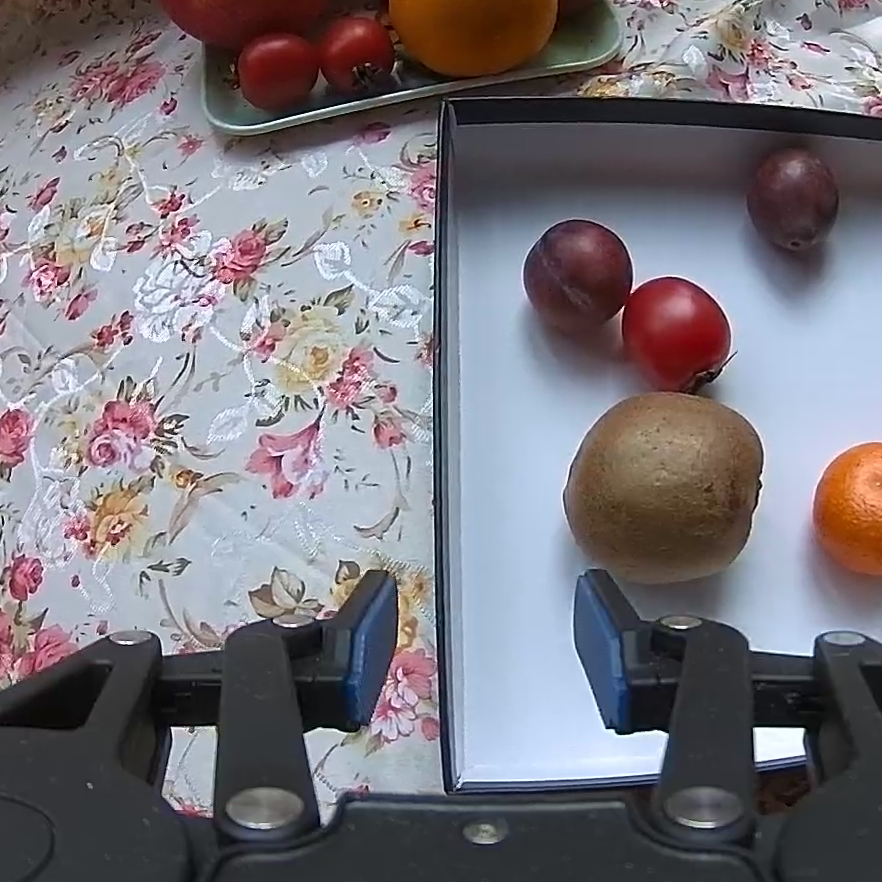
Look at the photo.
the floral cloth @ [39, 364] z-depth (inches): 9.9
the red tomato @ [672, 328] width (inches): 1.3
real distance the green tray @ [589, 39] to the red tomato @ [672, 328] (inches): 6.4
